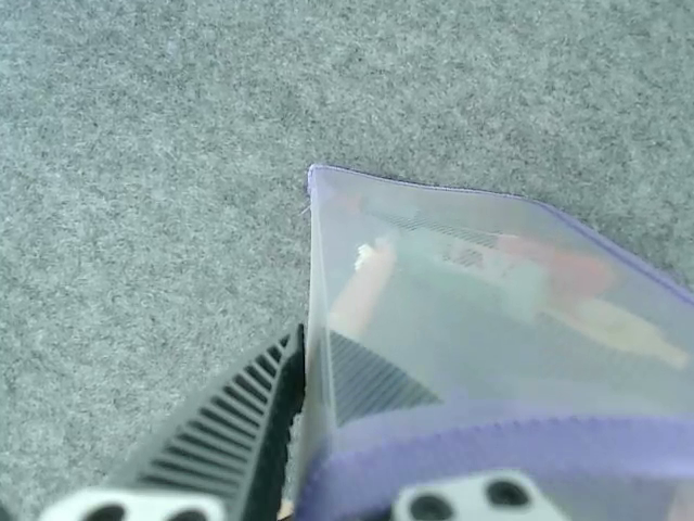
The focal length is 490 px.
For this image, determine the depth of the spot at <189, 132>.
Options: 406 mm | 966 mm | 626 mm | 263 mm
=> 263 mm
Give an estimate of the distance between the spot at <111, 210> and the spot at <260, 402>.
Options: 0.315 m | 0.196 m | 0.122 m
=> 0.196 m
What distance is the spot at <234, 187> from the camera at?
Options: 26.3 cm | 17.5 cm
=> 26.3 cm
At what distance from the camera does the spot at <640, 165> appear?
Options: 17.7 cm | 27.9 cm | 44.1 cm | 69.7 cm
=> 27.9 cm
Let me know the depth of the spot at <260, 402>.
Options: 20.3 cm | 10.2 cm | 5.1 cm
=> 10.2 cm
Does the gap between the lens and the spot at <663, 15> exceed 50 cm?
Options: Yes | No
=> No
